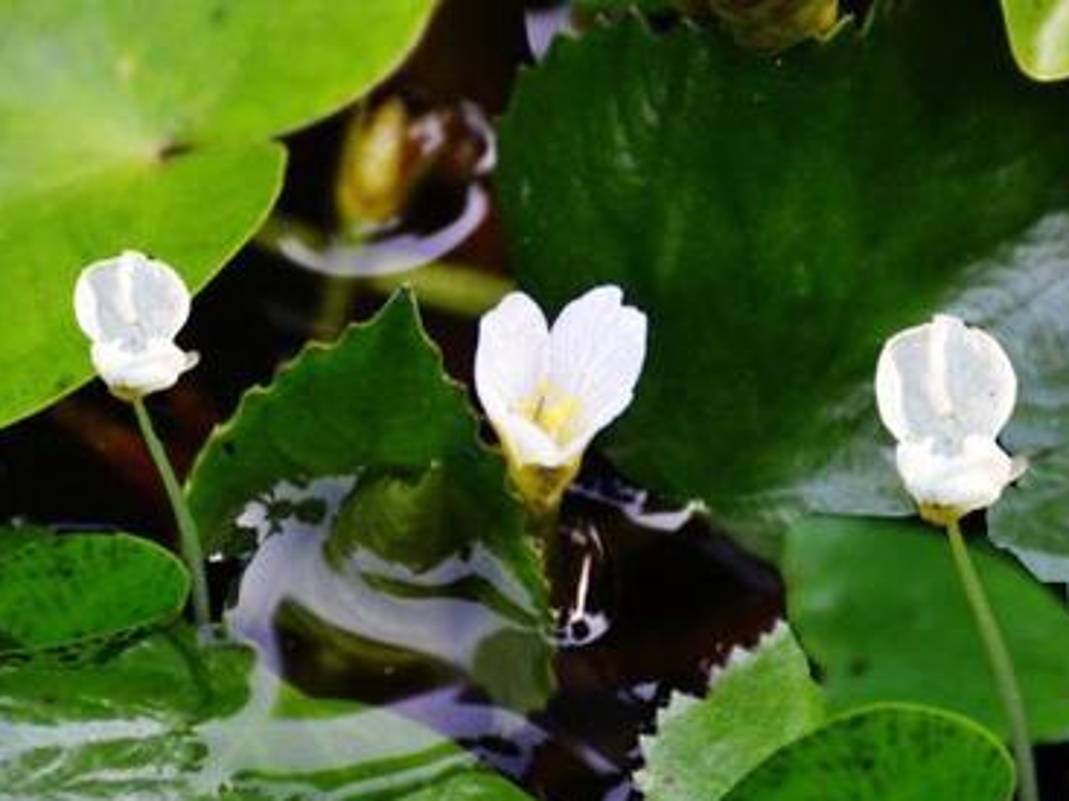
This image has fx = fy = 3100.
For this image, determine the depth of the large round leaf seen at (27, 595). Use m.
Around 0.373 meters

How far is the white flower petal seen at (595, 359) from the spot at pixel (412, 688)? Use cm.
Around 5.2 centimeters

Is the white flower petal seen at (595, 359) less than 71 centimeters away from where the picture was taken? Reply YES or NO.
YES

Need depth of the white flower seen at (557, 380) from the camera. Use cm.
Around 36.9 centimeters

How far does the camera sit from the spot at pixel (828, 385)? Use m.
Around 0.391 meters

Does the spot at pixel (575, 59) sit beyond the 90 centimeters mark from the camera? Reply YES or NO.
NO

